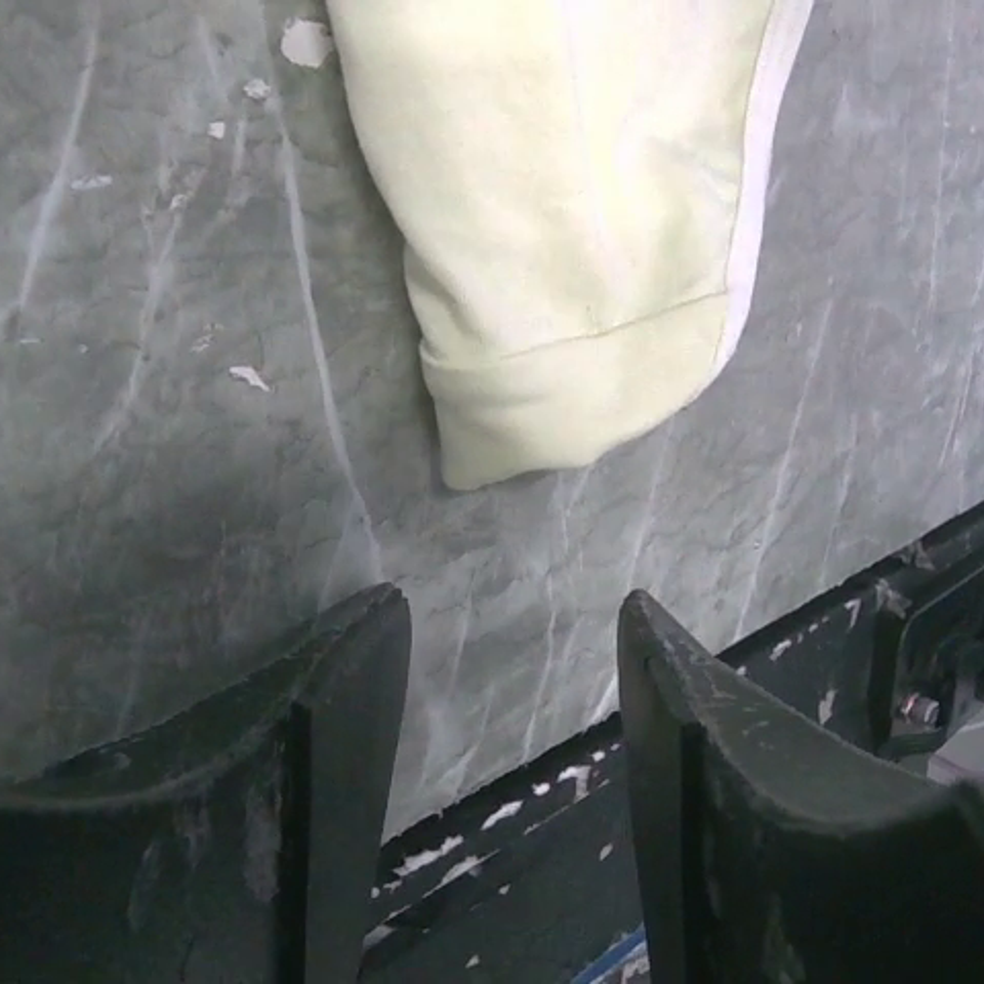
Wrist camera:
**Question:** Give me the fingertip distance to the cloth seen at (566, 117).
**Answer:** 7.8 centimetres

